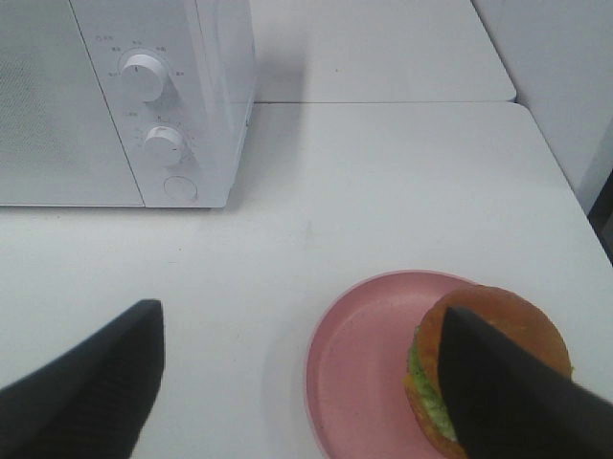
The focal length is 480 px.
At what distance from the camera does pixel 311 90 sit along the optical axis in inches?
27.97

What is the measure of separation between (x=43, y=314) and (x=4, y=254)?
4.05 inches

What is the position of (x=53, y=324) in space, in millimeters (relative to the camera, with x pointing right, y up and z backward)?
(-237, -105, -451)

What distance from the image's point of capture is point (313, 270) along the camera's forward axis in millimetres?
485

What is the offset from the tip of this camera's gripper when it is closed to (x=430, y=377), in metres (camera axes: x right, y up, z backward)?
(0.083, -0.080, -0.205)

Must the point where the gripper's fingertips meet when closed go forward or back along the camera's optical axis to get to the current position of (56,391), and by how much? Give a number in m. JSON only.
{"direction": "back", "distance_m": 0.048}

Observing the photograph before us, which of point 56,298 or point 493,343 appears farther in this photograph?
point 56,298

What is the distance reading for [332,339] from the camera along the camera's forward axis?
1.363 ft

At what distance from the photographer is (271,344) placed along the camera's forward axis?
16.88 inches

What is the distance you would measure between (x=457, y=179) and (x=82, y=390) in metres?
0.546

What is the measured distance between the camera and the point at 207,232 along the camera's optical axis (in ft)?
1.721

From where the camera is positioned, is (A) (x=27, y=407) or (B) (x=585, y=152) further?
(B) (x=585, y=152)

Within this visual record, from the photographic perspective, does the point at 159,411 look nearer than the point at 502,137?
Yes

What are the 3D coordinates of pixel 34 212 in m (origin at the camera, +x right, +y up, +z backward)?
(-0.312, -0.001, -0.556)

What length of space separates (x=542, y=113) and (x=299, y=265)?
0.389 m

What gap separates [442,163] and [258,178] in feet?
0.748

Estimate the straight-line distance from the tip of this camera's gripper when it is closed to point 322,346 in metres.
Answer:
0.301

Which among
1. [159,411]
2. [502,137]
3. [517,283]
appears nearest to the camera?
[159,411]

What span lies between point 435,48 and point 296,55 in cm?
22.5

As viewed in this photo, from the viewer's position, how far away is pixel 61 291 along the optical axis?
0.478m

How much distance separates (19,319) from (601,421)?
50.2 centimetres

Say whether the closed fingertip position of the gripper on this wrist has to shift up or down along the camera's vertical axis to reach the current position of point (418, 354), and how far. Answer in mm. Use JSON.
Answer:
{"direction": "down", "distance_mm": 68}

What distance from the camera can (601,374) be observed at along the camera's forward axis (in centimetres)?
40.1

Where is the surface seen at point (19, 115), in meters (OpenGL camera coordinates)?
(-0.268, 0.090, -0.451)

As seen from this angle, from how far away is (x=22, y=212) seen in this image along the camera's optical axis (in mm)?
557

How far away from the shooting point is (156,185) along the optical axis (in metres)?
0.508

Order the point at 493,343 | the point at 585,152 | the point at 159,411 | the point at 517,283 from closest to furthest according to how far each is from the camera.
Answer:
the point at 493,343 < the point at 159,411 < the point at 517,283 < the point at 585,152
